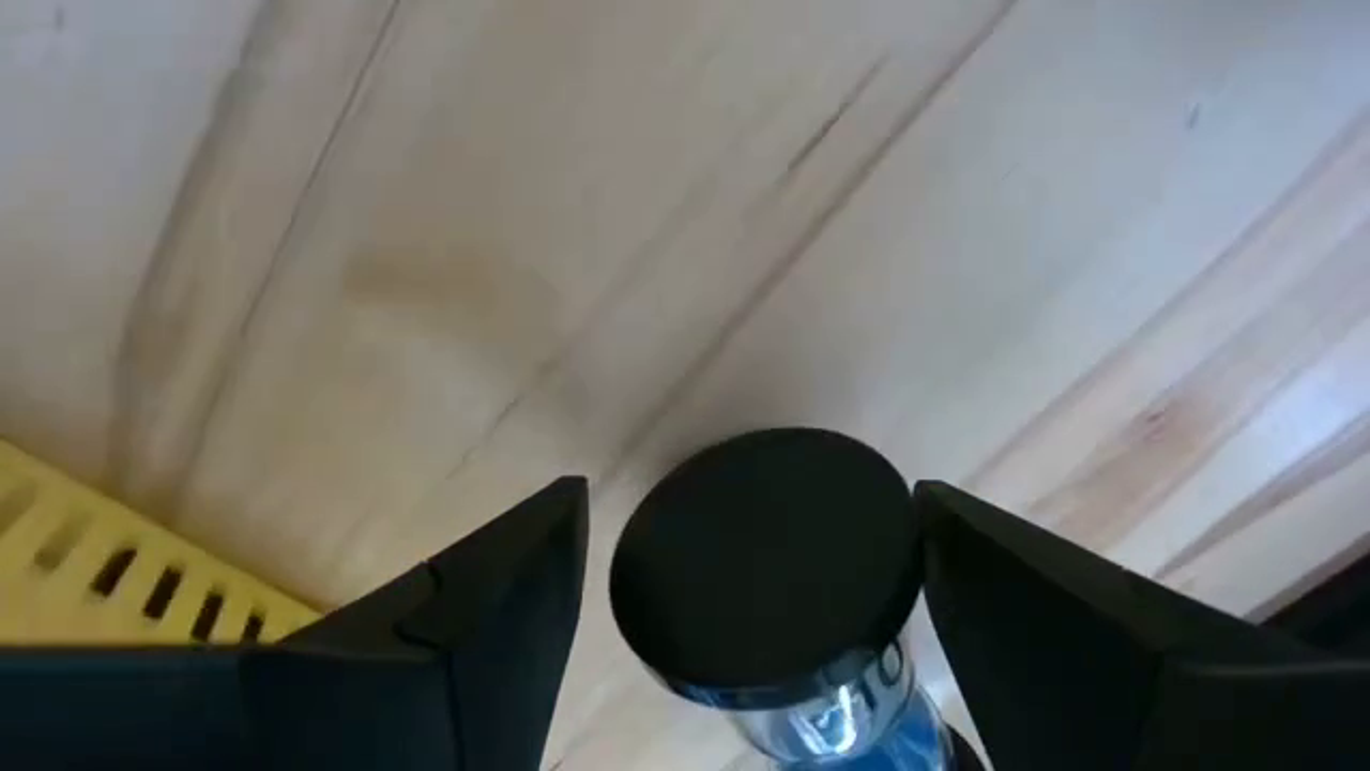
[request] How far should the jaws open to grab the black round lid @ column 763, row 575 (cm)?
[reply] 4.4
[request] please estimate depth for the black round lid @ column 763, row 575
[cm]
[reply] 9.7
